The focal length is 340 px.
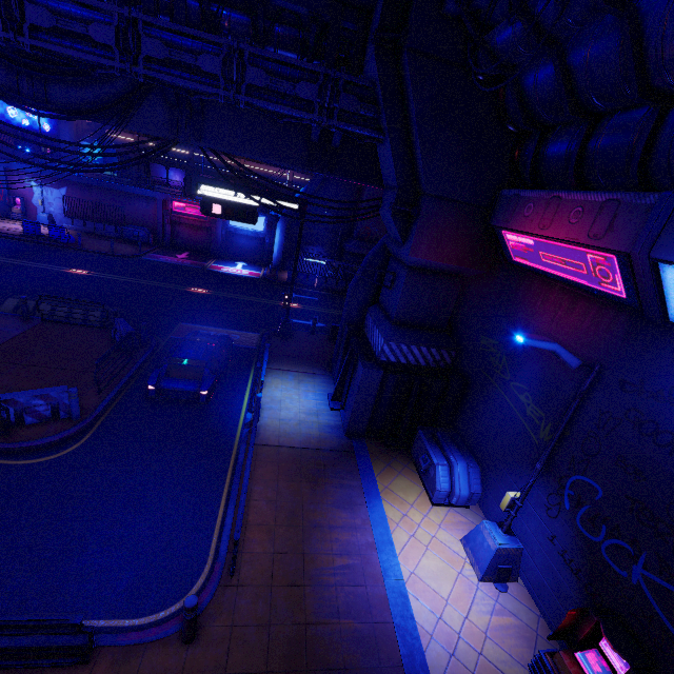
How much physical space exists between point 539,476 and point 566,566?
1829mm

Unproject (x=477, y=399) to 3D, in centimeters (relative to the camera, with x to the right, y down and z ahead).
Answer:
(465, 207, 1116)

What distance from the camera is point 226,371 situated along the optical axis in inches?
580

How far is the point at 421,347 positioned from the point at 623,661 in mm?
8056

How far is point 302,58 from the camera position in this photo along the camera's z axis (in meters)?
10.4

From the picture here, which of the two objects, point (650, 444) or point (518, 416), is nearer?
point (650, 444)

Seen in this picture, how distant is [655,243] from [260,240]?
1275 inches

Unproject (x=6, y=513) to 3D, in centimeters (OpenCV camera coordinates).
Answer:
(-741, 396, 756)

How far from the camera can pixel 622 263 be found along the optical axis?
20.4ft

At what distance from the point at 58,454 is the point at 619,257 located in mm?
13975

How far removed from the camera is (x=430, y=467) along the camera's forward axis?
10.1 m

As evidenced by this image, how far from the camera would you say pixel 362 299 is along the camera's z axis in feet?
46.4

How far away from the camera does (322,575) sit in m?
7.55

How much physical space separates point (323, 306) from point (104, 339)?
14.5 meters

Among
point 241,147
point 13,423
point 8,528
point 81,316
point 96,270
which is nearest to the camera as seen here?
point 8,528

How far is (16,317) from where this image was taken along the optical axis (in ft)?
48.8

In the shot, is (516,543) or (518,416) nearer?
(516,543)

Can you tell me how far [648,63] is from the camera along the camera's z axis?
5.28 metres

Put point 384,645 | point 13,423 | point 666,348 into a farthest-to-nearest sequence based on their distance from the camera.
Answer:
point 13,423, point 384,645, point 666,348

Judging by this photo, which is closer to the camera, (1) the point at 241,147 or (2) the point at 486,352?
(2) the point at 486,352

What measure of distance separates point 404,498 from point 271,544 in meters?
4.14

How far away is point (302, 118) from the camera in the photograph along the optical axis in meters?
9.57

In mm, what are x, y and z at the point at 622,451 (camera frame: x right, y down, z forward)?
(5531, 2211, 6520)
